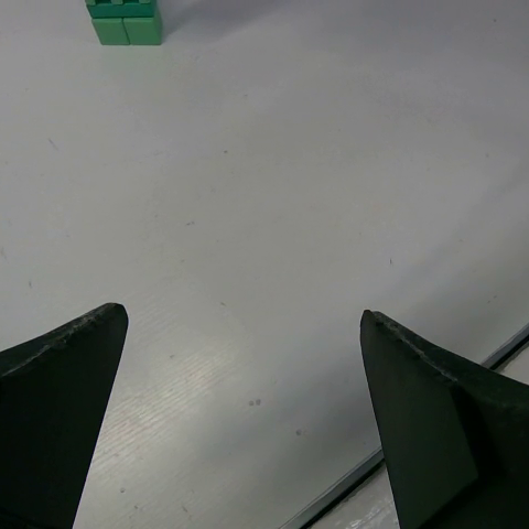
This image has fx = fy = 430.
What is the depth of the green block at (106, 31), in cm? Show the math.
Actual span: about 2.8 cm
Opposite edges: (96, 32), (125, 31)
Span in pixels = sqrt((125 - 96)^2 + (32 - 31)^2) = 29 px
Distance = focal length * actual span / span in pixels = 430 * 2.8 / 29 = 41.5 cm
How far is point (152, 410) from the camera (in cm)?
33.6
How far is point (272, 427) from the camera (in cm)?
33.5
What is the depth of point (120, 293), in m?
0.361
